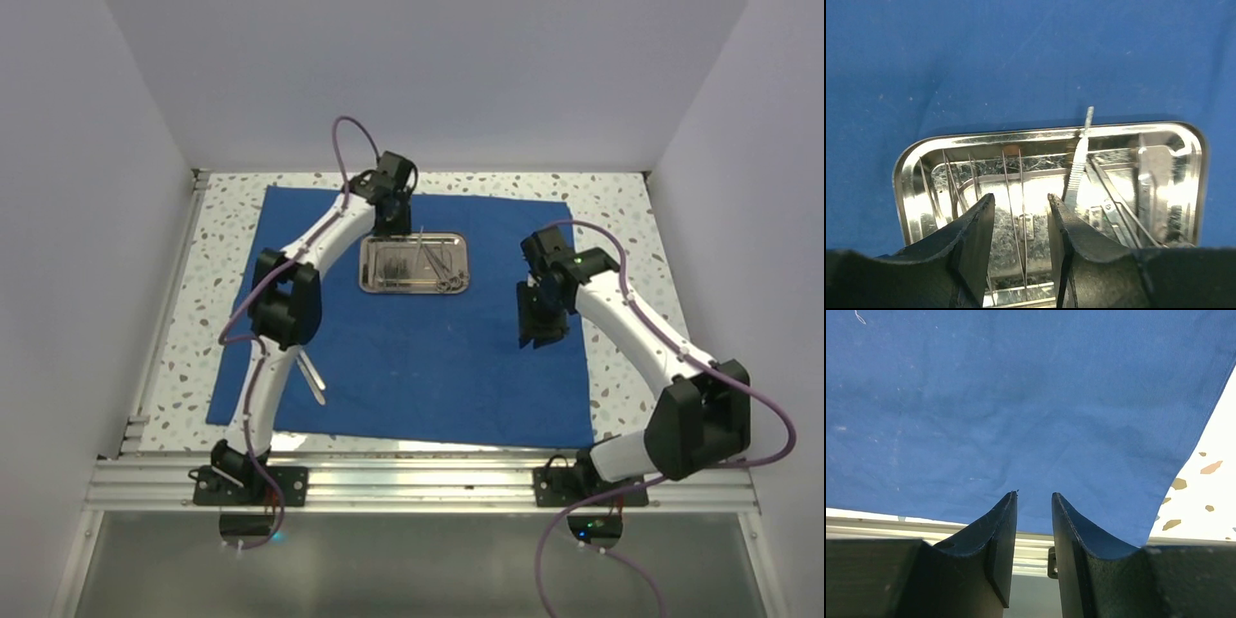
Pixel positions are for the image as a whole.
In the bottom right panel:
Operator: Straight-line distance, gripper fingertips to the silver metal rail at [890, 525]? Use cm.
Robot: The silver metal rail at [890, 525] is 29.5 centimeters away.
